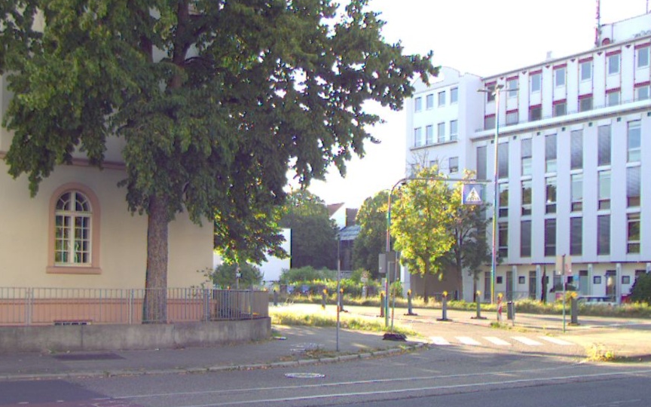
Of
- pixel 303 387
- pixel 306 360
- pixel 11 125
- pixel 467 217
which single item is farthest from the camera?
pixel 467 217

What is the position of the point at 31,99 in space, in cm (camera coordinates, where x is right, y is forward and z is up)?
(-549, 1350, 187)

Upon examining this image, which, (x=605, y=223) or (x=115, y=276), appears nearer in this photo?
(x=115, y=276)

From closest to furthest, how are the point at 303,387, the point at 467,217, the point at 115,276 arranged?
the point at 303,387 < the point at 115,276 < the point at 467,217

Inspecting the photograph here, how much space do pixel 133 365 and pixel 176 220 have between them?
895cm

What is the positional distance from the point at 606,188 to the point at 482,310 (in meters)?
26.8

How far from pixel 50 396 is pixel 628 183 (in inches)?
2406

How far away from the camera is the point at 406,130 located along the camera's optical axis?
79941mm

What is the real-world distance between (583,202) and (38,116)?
58.1m

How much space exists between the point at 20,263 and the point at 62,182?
2.48 metres

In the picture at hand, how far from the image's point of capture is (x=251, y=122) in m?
18.7

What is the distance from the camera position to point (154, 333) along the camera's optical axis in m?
17.2

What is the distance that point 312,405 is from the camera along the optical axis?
9.26 meters

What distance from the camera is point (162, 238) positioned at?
21.9 m

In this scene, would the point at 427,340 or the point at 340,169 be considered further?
the point at 427,340

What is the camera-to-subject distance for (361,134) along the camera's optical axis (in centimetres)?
1921

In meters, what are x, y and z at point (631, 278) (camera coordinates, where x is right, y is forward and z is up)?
(22.99, 59.38, -5.64)

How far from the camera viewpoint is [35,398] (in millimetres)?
9383

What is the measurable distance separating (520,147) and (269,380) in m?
62.4

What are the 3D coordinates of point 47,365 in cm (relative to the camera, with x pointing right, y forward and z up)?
(-516, 1310, -286)

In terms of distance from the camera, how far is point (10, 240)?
19.2m

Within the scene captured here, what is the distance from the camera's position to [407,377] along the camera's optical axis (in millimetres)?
12834

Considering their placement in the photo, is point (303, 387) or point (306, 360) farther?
point (306, 360)
